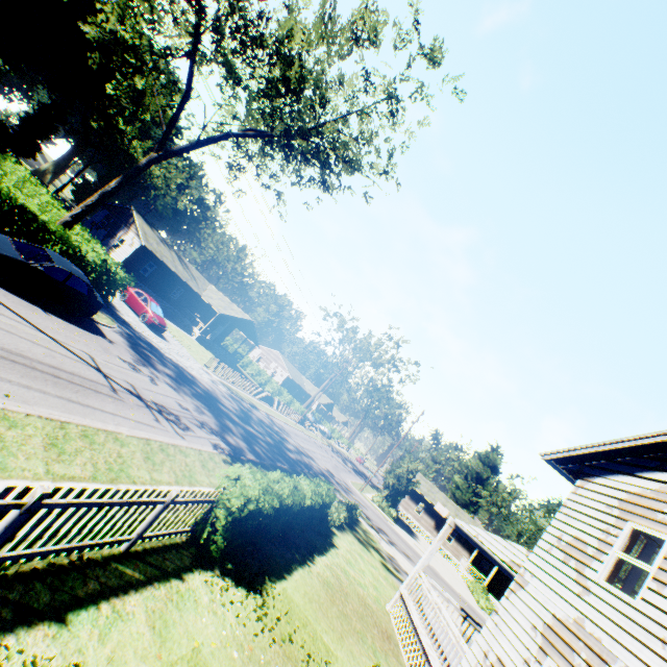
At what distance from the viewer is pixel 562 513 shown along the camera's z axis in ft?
31.5

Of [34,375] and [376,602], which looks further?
[376,602]

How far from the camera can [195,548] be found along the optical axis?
7.31 m

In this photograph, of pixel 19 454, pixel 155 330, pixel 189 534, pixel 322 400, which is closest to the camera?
pixel 19 454

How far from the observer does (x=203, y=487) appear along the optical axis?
1009cm

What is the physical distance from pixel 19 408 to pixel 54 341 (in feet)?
16.8

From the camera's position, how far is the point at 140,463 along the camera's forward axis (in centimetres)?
856

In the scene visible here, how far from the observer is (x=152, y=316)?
24.9 meters

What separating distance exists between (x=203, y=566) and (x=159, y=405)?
7731 mm

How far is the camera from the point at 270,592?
8.31 metres

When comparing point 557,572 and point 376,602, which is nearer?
point 557,572

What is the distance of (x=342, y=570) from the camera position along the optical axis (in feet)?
43.4

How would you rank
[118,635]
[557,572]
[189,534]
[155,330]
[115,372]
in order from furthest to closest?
[155,330], [115,372], [557,572], [189,534], [118,635]

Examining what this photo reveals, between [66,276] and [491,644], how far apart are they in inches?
731

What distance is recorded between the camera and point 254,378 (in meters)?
55.6

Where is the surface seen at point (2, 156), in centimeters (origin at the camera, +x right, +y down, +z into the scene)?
(-2848, -1520, 2870)

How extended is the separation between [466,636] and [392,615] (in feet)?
34.7

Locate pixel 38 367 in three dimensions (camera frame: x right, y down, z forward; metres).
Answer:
(-7.92, 0.91, 8.95)

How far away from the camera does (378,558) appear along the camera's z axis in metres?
19.2

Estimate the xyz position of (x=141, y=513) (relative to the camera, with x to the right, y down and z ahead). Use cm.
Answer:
(-337, 315, 584)

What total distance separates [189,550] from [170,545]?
0.46 meters

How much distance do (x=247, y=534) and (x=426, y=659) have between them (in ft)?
23.7

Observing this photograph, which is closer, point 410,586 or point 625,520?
point 625,520
